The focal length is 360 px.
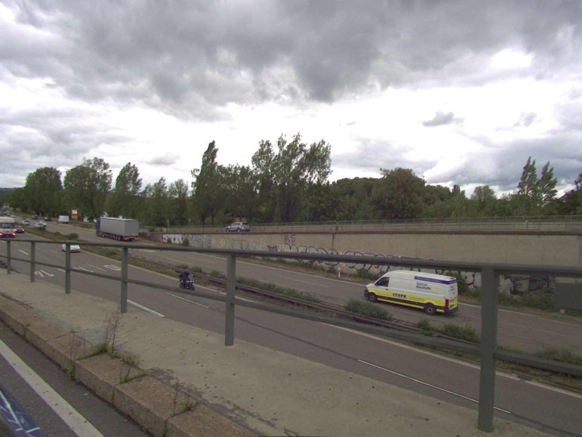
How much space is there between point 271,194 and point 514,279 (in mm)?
38868

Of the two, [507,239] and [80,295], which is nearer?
[80,295]

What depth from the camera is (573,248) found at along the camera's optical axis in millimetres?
26650

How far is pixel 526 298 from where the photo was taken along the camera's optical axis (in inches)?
1124

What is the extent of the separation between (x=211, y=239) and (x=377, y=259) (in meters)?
29.3

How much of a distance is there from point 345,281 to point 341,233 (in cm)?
566

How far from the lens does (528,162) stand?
38.7 meters

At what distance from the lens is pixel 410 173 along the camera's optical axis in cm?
4645

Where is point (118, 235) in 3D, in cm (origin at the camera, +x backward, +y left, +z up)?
(-6904, 3285, -310)

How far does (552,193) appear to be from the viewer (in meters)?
41.4

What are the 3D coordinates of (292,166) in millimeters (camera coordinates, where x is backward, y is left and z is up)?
(-73674, -342, 10222)

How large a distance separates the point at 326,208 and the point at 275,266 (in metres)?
13.3

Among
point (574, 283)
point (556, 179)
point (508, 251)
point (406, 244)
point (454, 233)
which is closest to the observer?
point (574, 283)

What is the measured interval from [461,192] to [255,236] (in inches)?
1044

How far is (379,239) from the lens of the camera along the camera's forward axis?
1460 inches

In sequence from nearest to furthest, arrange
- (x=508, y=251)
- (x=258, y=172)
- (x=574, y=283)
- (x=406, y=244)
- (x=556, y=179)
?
(x=574, y=283) → (x=508, y=251) → (x=406, y=244) → (x=556, y=179) → (x=258, y=172)

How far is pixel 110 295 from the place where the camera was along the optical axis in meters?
27.1

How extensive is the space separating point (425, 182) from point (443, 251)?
14.7 meters

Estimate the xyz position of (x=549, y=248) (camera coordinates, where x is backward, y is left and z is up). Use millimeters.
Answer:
(-27648, -19652, -2217)

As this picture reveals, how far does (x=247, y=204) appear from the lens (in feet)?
208

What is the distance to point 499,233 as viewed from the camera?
97.6 feet

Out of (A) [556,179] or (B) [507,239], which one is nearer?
(B) [507,239]

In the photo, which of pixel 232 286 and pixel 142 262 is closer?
pixel 232 286
